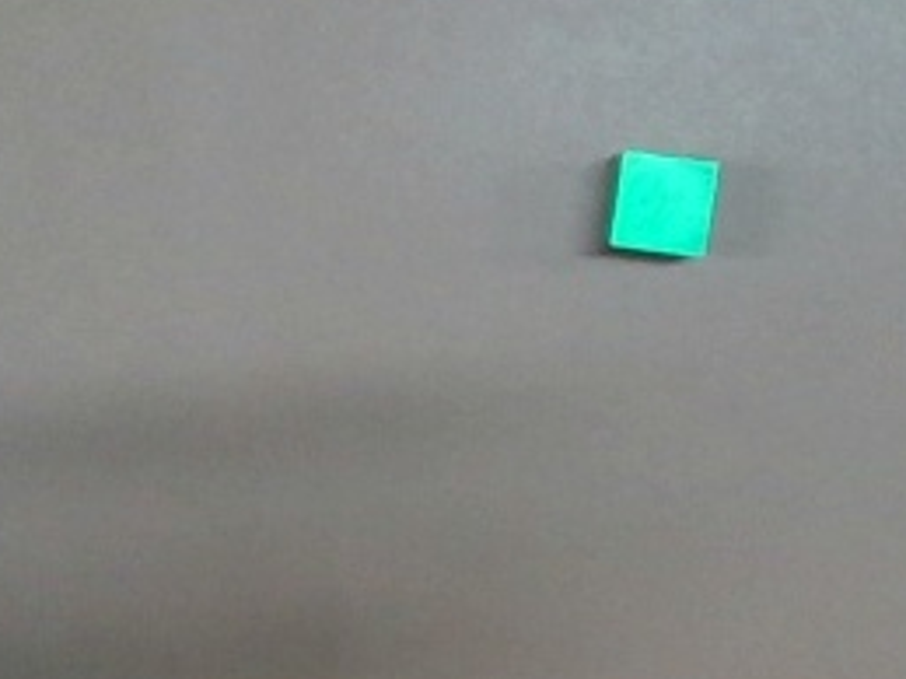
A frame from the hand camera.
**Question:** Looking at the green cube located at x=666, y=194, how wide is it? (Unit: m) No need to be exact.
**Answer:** roughly 0.04m

